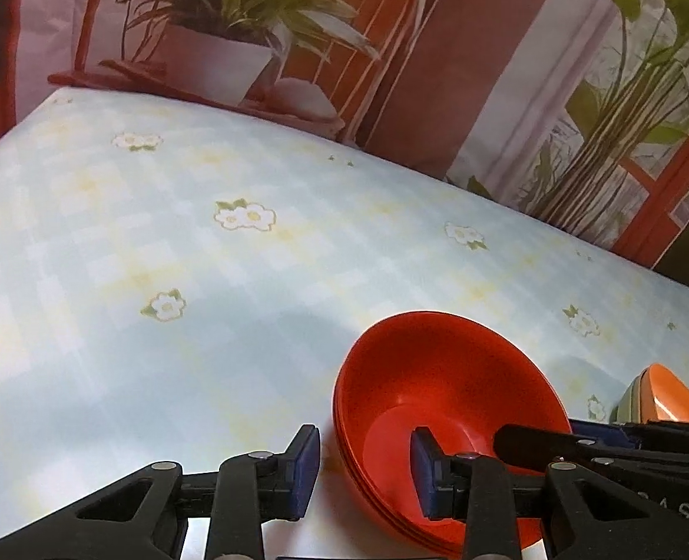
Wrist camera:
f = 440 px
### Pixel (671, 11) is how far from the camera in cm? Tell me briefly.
In this image, the depth of pixel (671, 11) is roughly 33.7 centimeters.

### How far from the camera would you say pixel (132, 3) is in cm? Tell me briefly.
The estimated depth of pixel (132, 3) from the camera is 40.6 centimeters.

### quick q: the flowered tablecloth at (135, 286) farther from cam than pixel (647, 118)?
no

